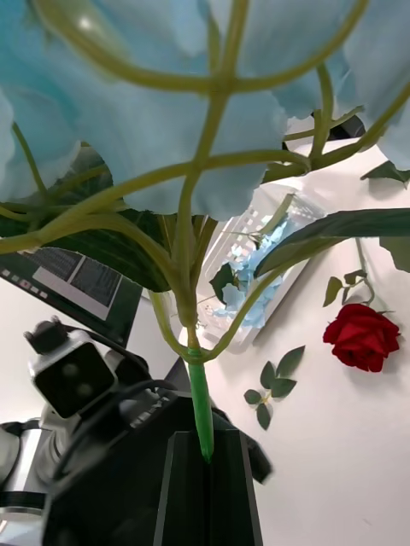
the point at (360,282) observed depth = 55.1 cm.
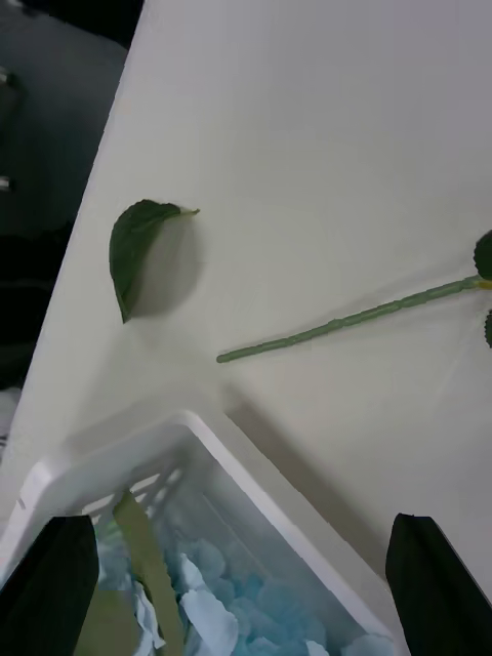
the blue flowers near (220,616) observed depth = 20.4 cm.
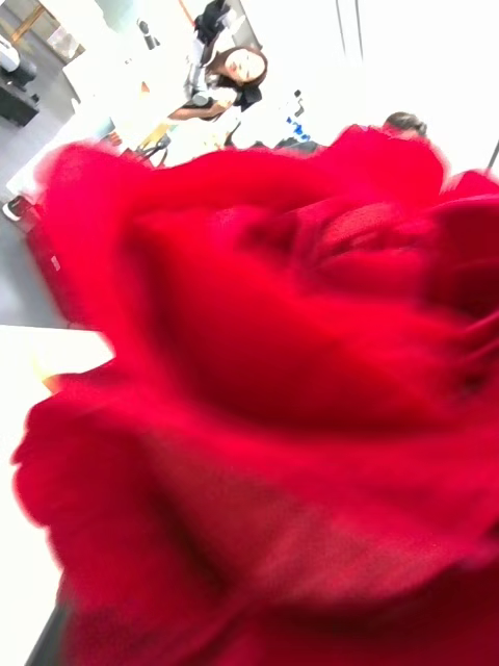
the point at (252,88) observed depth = 209.9 cm.
